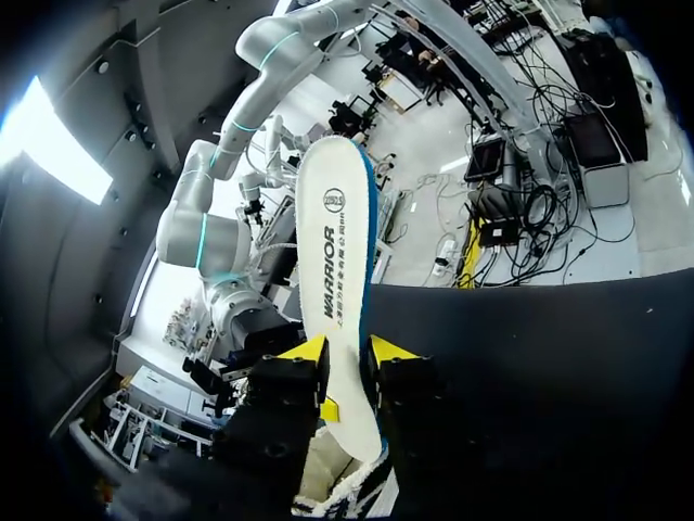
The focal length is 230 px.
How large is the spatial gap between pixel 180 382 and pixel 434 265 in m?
4.590

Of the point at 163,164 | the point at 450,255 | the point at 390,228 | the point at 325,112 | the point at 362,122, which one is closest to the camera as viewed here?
the point at 450,255

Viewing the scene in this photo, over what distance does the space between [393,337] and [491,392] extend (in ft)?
0.496

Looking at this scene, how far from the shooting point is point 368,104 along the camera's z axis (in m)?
4.782

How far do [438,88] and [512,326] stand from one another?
344.2cm

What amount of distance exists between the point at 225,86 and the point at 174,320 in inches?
186.86

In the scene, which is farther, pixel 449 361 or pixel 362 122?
pixel 362 122

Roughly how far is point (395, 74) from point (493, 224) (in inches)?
123.83

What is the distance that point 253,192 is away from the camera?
1.312m

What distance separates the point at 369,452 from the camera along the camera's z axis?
114mm

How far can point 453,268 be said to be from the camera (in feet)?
3.777

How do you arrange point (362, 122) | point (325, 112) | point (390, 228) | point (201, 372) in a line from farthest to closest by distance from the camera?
point (325, 112) > point (362, 122) > point (201, 372) > point (390, 228)

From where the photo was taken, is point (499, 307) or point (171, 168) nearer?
point (499, 307)

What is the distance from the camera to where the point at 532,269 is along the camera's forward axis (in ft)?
2.259

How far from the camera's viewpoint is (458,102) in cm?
204.0

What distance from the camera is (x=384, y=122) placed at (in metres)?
3.990

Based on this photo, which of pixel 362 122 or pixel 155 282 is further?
pixel 362 122

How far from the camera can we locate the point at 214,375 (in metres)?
2.500

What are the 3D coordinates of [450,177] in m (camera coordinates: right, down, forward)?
(0.787, -0.605, 1.589)

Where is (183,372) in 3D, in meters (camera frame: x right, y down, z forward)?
(-3.159, 2.246, 3.100)

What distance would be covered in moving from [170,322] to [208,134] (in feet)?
12.540

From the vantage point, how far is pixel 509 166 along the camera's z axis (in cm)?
74.5

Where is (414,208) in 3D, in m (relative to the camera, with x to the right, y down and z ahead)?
(0.535, -0.379, 1.796)
